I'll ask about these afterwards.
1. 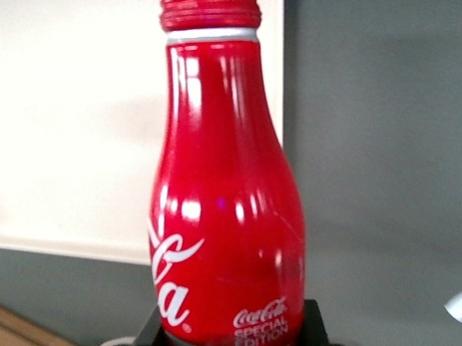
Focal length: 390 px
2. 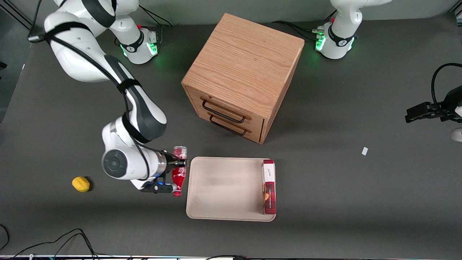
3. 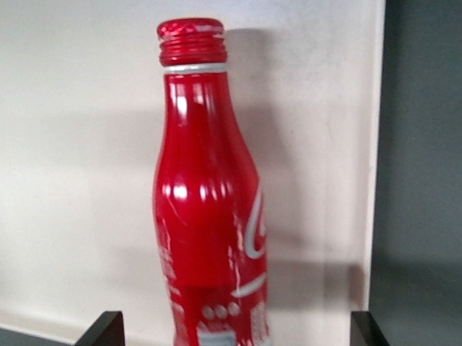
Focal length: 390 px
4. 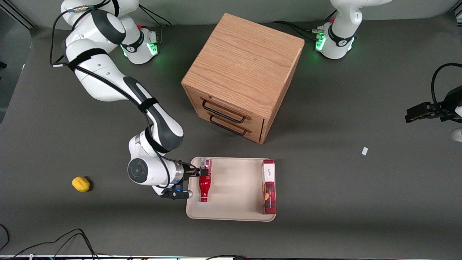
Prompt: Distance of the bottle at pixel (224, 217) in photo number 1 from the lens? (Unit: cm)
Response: 10.6 centimeters

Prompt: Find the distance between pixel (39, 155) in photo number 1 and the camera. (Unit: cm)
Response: 32.2 centimeters

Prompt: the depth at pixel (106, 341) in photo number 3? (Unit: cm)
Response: 12.5 centimeters

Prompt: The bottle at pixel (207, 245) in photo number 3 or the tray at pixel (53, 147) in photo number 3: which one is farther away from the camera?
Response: the tray

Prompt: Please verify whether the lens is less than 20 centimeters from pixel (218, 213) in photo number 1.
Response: yes

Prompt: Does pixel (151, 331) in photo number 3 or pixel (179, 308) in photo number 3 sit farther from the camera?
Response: pixel (151, 331) in photo number 3

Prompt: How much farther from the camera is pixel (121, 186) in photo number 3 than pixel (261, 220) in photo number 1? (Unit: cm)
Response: 13.4 centimeters

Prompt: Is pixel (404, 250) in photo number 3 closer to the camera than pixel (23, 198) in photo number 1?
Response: yes

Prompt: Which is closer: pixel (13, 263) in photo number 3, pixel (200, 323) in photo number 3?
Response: pixel (200, 323) in photo number 3

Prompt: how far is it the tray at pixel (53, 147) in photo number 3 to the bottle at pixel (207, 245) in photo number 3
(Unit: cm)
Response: 14.6 centimeters

